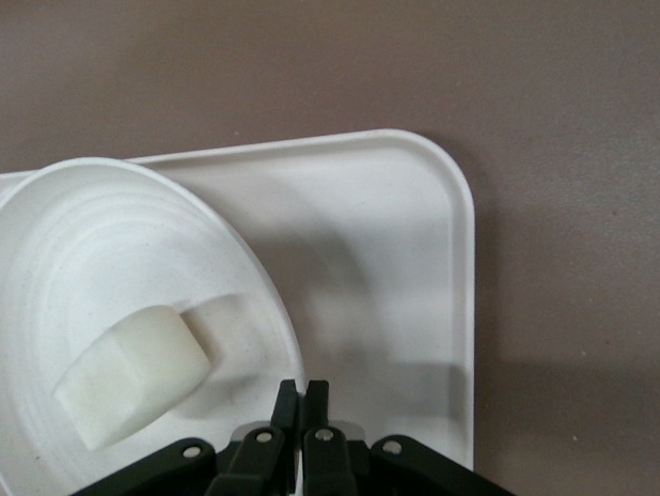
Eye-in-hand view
Estimate the camera's range to the spot at column 654, row 105. In centimetres, please. Just the number.

13.8

From the spot at column 77, row 16, how far is the spot at column 403, row 93 (centimetres)? Just the number.

20.2

What's the depth to the spot at column 230, row 321 (centimetres)? Just the number.

18.3

What is the distance between the camera and the spot at column 181, row 455 (centimetres)? Just the number.

10.6

Need depth of the spot at column 141, row 471 from the camera. In centimetres, please. Just the number.

10.1

From the camera's point of view, how much farther is the spot at column 77, row 16 than the spot at column 438, row 477 (centimetres)? Just the number.

14.3

distance from camera to the spot at column 403, row 93 (centimetres)? Just the number.

17.0

